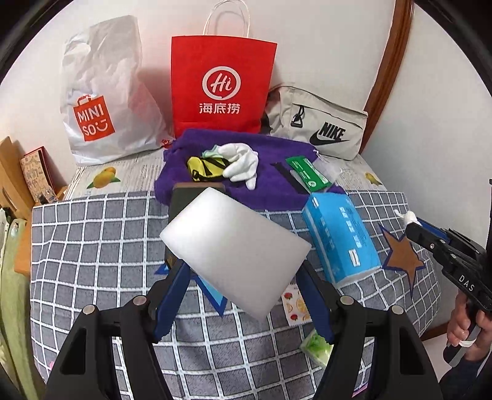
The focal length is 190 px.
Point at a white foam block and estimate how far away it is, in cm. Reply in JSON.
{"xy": [248, 257], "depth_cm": 10.3}
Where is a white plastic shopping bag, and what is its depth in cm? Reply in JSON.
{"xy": [111, 115], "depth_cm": 25.9}
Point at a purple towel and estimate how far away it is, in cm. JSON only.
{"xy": [274, 193], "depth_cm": 31.7}
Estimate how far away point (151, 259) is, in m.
0.248
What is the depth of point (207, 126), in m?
0.429
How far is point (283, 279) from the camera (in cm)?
9.7
